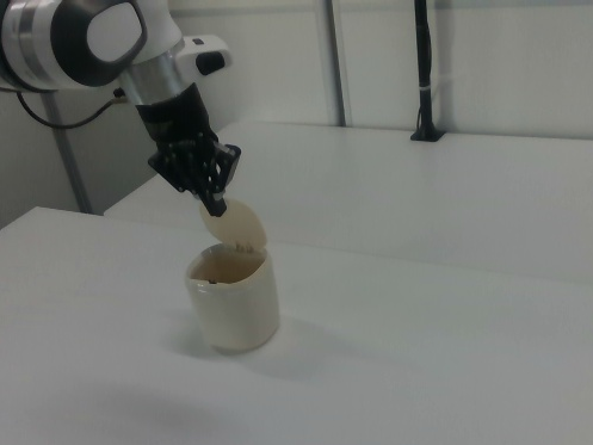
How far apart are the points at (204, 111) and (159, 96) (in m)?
0.068
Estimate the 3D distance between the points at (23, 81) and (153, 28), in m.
0.147
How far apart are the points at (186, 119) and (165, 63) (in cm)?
7.1
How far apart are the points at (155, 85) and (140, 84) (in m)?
0.017
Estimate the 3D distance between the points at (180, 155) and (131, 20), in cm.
19.9
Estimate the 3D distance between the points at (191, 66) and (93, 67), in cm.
13.6
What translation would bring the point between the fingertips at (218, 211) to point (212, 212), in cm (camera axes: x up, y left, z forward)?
-0.2, 0.7, -0.7
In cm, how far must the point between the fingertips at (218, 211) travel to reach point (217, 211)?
1.6
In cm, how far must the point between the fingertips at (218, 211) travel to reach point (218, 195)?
3.5
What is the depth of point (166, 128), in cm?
84.6
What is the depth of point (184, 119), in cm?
84.5
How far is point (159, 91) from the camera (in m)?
0.811
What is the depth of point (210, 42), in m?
0.839
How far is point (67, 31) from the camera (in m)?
0.687
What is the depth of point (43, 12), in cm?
69.3
